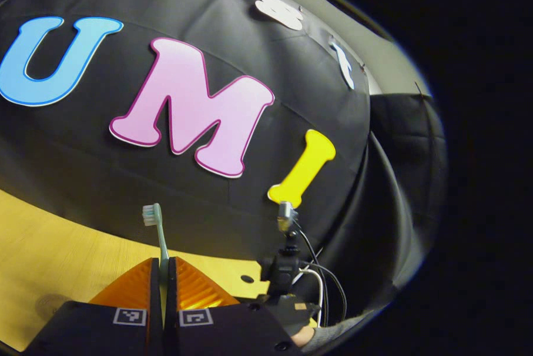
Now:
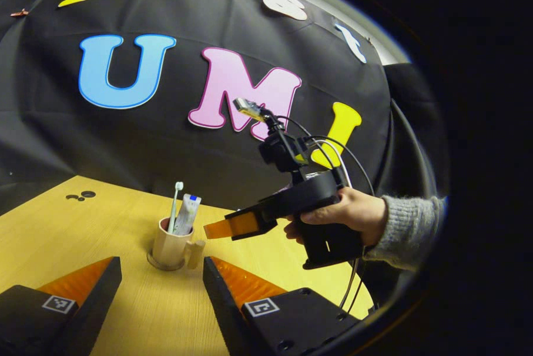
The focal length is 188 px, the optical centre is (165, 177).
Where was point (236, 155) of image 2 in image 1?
[170, 186]
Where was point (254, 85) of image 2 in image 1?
[211, 94]
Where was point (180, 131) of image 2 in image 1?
[99, 145]
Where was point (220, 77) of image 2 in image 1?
[165, 77]
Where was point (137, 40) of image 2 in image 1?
[77, 23]
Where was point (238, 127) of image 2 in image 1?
[178, 149]
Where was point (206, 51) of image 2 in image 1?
[157, 41]
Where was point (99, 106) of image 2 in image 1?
[8, 101]
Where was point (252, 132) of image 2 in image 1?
[197, 158]
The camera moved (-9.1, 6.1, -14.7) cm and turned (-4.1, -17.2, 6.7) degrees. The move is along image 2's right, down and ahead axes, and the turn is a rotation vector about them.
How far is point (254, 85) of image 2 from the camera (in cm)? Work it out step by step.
In image 1: (211, 94)
Lens distortion: too large to triangulate
Estimated depth: about 47.9 cm
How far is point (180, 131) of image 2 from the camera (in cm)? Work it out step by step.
In image 1: (99, 145)
Lens distortion: too large to triangulate
Estimated depth: about 58.9 cm
